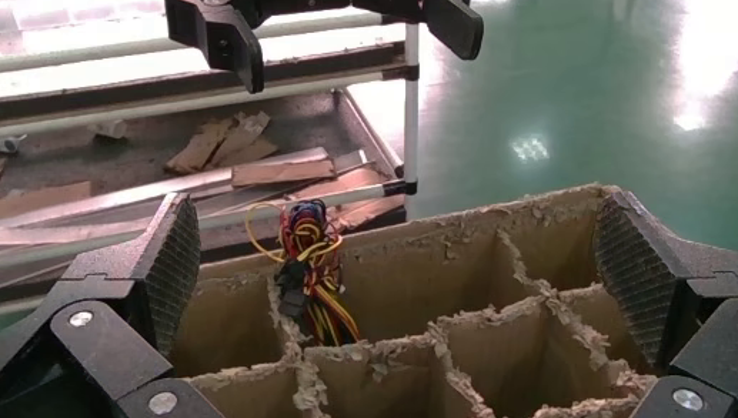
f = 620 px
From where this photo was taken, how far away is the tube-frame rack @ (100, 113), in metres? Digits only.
1.06
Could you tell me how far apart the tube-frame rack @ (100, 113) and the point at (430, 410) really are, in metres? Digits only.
0.86
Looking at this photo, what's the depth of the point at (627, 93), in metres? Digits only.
2.94
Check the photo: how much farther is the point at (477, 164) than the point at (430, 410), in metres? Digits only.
2.03
